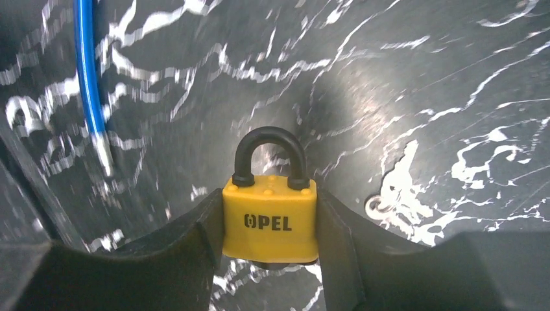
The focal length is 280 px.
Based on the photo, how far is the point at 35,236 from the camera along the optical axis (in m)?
0.273

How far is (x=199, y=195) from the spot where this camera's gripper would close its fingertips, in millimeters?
96

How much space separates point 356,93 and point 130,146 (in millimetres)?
183

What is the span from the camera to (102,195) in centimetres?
24.6

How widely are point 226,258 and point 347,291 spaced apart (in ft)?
0.567

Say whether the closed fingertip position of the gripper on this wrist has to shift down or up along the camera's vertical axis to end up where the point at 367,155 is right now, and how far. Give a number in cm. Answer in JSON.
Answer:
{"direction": "up", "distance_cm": 2.0}

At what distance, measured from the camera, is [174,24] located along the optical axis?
20.3cm

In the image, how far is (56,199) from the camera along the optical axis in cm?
25.8

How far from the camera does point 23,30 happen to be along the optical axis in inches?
8.93

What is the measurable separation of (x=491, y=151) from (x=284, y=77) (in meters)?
0.146

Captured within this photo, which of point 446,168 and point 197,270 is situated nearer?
point 197,270

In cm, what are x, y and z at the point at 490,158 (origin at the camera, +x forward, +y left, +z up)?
(18.3, -14.1, 0.0)

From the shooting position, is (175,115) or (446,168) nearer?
(446,168)

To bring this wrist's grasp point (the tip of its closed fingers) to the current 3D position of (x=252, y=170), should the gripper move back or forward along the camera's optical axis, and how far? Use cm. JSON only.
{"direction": "forward", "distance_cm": 6.6}

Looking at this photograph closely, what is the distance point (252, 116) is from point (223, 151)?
3.6 cm

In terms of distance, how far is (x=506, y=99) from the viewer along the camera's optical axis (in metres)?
0.174

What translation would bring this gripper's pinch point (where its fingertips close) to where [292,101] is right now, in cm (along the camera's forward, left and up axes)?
(5.0, -2.0, 5.8)

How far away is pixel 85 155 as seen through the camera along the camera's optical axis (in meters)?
0.240

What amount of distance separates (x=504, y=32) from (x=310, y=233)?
0.170 metres

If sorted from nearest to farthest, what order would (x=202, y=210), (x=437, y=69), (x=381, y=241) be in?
(x=381, y=241), (x=202, y=210), (x=437, y=69)

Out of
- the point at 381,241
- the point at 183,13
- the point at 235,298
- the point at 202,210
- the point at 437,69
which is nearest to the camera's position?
the point at 381,241

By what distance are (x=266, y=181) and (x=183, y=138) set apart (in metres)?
0.110

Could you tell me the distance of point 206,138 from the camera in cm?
21.7

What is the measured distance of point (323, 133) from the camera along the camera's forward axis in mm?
199

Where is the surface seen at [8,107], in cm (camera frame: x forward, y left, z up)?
(24.5, 23.5, 4.5)

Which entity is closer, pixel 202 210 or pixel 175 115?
pixel 202 210

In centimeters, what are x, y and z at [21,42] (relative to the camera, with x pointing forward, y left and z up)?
(22.9, 20.9, 9.6)
